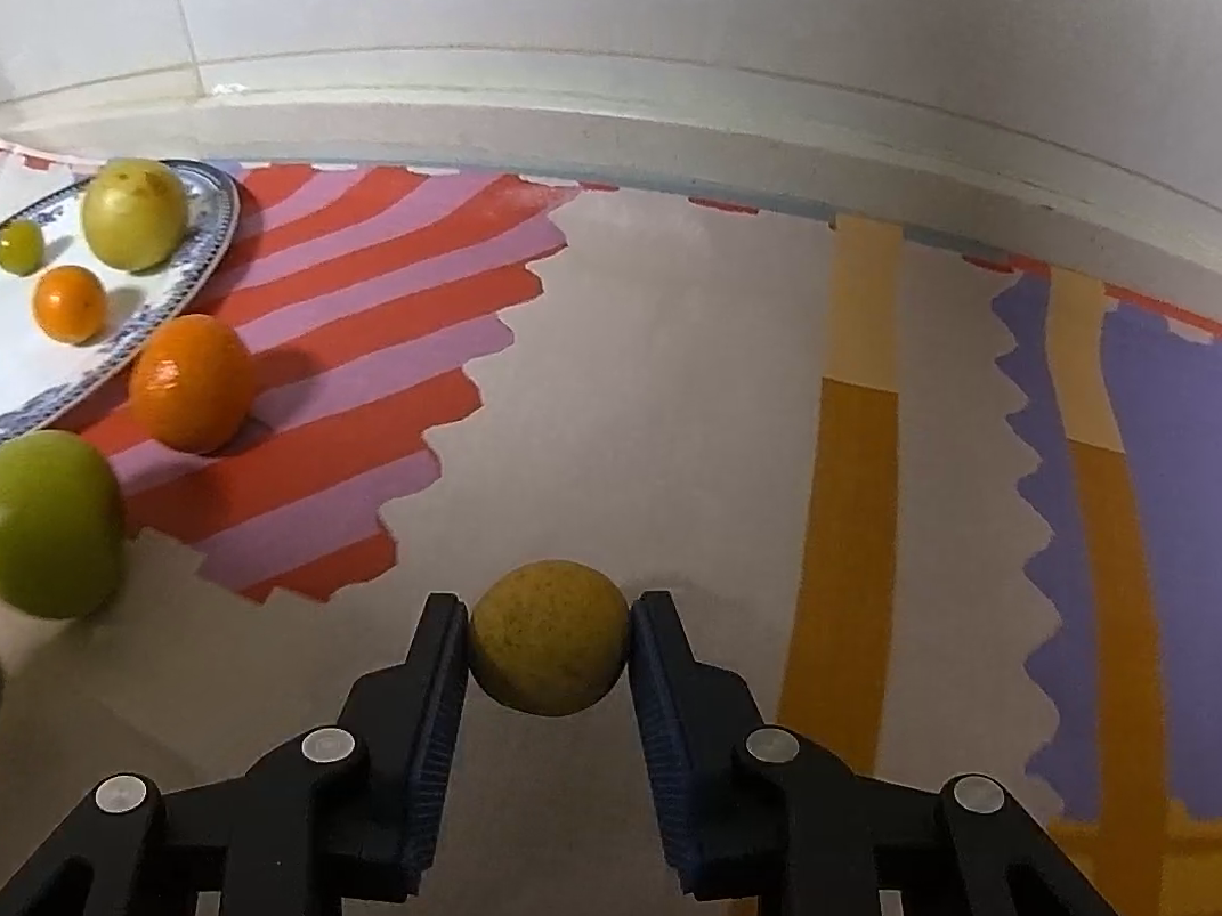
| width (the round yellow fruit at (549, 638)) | 0.025 meters. |
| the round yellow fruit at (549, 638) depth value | 0.104 meters. |
